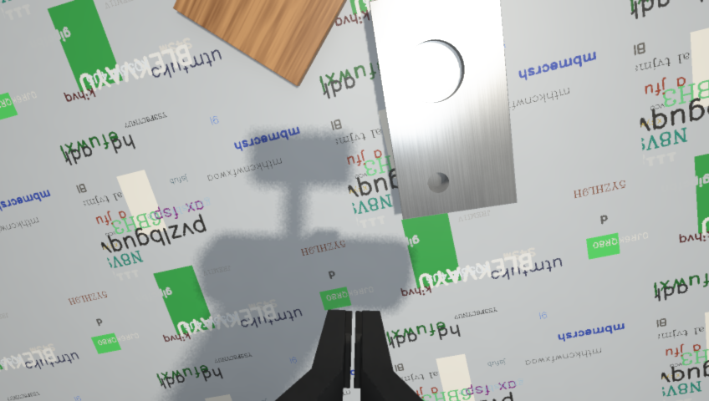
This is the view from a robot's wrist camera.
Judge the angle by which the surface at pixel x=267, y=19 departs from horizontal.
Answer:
0°
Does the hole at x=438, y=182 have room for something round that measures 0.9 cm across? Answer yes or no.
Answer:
Yes
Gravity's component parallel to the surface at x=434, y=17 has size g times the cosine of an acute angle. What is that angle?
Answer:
90°
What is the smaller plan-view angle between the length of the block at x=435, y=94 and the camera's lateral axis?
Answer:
80°
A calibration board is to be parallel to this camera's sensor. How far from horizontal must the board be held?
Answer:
16°
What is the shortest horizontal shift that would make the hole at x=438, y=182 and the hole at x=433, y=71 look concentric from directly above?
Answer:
7.1 cm
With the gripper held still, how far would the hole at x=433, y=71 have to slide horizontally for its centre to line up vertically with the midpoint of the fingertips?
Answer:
9.4 cm
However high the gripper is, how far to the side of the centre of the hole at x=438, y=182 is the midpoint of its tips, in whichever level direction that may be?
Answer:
4.8 cm
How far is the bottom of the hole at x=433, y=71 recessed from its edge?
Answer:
1.2 cm
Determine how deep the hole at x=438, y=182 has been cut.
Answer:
1.8 cm
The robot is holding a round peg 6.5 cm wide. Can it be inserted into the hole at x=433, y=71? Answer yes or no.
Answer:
No
